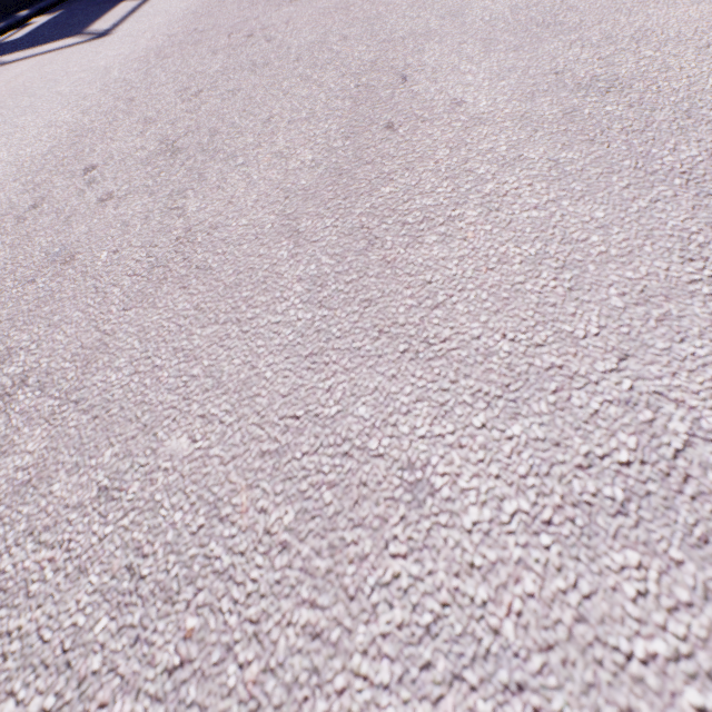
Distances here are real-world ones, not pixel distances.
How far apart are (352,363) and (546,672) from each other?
0.44 m

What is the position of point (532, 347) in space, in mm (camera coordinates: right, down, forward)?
(277, -13, 560)

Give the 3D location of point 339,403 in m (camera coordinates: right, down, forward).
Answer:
(-0.03, 0.08, 0.57)

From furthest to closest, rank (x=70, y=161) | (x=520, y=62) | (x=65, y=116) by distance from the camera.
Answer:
(x=65, y=116), (x=70, y=161), (x=520, y=62)

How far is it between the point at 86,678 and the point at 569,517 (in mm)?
603

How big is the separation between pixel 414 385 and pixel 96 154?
1580mm

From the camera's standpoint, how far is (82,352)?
74 centimetres

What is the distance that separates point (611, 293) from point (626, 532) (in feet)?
1.23

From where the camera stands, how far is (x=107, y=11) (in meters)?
3.37

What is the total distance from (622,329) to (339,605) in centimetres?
56

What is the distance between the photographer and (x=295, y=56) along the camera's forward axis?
159cm

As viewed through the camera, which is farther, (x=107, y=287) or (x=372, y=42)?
(x=372, y=42)

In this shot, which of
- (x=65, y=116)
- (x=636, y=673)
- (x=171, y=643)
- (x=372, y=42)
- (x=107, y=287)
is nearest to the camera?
(x=636, y=673)

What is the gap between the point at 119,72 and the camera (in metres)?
1.99

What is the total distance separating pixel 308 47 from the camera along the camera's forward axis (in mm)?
1627

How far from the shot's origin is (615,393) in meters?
0.50

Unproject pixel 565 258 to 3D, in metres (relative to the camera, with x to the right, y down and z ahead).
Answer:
(0.38, -0.18, 0.65)

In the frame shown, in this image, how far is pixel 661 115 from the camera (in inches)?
33.2

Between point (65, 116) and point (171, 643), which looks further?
point (65, 116)

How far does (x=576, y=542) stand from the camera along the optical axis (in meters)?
0.41

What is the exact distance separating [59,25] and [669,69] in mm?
5086

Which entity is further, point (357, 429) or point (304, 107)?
point (304, 107)

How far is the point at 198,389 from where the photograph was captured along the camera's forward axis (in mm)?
633
